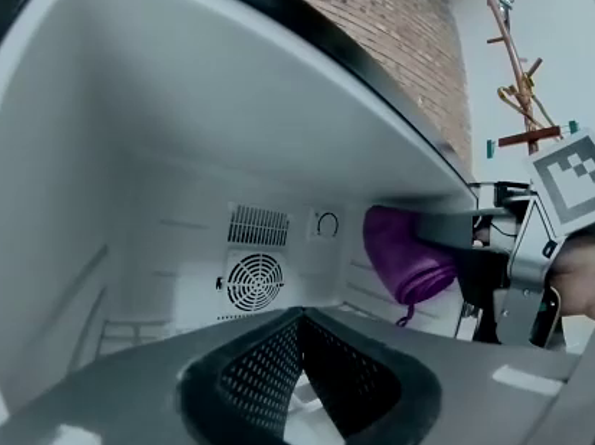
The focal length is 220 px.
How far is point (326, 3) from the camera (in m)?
0.829
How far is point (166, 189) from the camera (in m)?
0.222
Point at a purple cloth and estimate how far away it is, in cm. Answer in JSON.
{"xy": [412, 270], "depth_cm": 20.3}
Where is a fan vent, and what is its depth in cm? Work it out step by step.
Pixel: (255, 280)
Opposite edges: (232, 304), (276, 260)
Size in pixels = √((276 - 232)² + (304 - 260)²) = 62 px
True size ≈ 8.5 cm
Depth = focal length · true size / size in pixels = 220 · 8.5 / 62 = 30.2 cm
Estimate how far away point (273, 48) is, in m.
0.064
